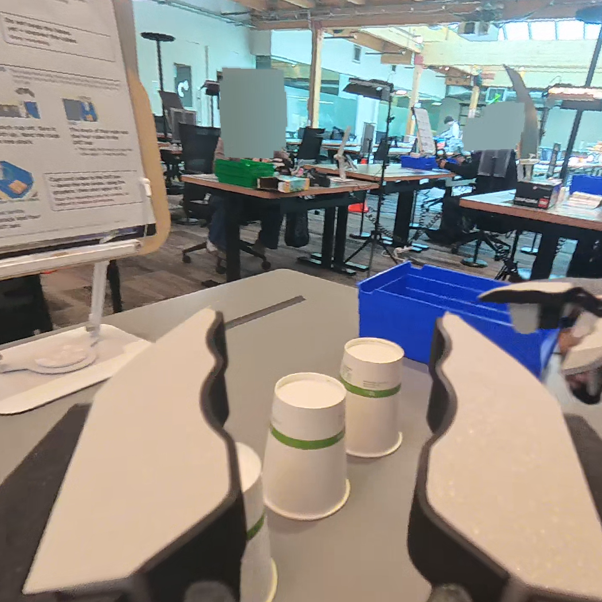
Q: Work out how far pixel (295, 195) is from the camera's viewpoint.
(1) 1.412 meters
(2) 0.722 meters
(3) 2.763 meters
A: 3
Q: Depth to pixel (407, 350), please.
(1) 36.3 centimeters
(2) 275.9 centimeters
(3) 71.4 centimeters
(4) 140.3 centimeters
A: 3
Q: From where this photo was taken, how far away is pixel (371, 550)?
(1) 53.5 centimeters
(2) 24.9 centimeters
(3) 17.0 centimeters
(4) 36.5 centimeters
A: 4
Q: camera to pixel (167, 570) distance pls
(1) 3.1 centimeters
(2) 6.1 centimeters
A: 2
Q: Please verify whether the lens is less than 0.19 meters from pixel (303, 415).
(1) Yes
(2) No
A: 2
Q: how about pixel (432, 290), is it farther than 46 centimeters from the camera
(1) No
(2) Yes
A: 2
